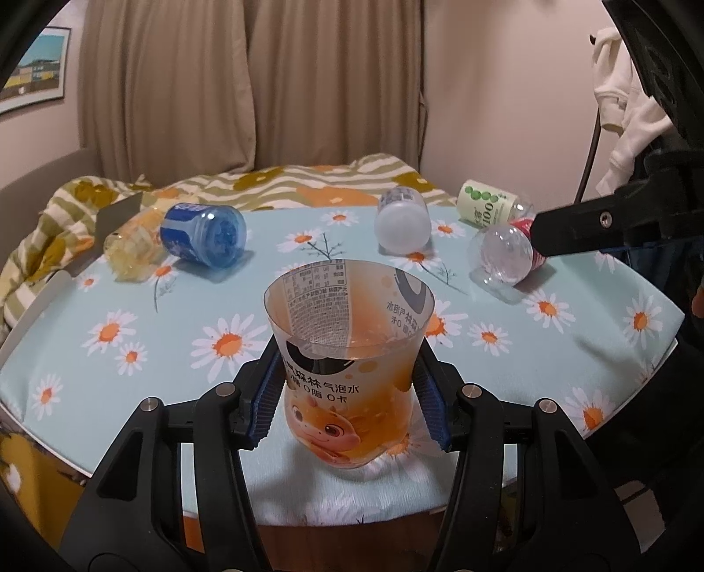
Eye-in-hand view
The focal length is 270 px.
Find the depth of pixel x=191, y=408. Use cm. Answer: 6.9 cm
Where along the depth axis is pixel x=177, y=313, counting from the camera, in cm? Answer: 20.3 cm
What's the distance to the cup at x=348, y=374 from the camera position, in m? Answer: 0.081 m
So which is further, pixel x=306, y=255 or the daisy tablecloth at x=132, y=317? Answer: pixel x=306, y=255
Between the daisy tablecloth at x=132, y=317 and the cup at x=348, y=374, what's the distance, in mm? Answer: 233 mm
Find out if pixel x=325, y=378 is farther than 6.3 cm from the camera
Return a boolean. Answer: true
